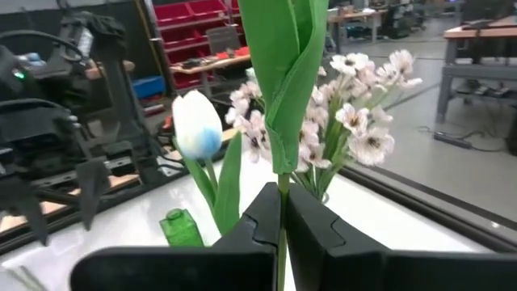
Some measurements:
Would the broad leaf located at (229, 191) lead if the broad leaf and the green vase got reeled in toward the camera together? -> yes
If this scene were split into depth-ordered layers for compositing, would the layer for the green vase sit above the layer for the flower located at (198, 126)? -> no
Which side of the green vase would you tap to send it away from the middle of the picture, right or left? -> right
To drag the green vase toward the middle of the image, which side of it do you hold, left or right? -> right
